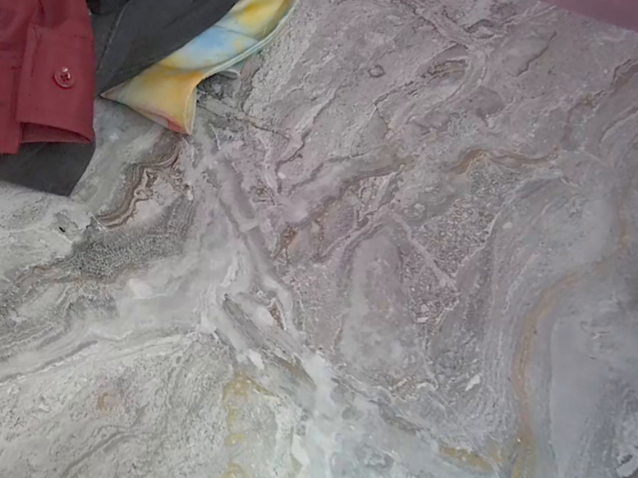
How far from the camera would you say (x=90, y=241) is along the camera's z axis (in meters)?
0.31

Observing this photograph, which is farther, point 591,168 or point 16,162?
point 591,168

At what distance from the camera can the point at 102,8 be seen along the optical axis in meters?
0.32

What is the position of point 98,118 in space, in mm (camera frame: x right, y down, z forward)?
(-151, -80, 364)

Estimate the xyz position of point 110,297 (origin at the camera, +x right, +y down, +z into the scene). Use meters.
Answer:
(-0.116, 0.031, 0.296)

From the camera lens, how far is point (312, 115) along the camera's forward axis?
414mm

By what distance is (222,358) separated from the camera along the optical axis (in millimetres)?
298

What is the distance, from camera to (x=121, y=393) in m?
0.27

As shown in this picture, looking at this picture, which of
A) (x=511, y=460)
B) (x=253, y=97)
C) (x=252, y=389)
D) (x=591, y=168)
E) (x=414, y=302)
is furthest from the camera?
(x=591, y=168)

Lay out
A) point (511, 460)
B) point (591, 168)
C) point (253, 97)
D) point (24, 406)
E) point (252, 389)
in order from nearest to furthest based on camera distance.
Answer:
point (24, 406) < point (252, 389) < point (511, 460) < point (253, 97) < point (591, 168)

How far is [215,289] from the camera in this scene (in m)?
0.32

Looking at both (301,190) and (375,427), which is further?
(301,190)

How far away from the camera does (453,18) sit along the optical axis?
509mm

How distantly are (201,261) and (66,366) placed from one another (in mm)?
98

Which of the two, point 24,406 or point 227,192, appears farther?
point 227,192

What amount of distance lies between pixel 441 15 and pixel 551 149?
0.14 meters

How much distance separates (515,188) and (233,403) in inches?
9.27

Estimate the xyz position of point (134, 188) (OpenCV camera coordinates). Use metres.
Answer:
(-0.117, -0.031, 0.340)

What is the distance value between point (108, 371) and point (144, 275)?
2.34 inches

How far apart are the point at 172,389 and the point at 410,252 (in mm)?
167

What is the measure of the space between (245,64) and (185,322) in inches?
8.22

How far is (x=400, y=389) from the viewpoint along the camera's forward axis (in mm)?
319

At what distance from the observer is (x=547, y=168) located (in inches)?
17.21
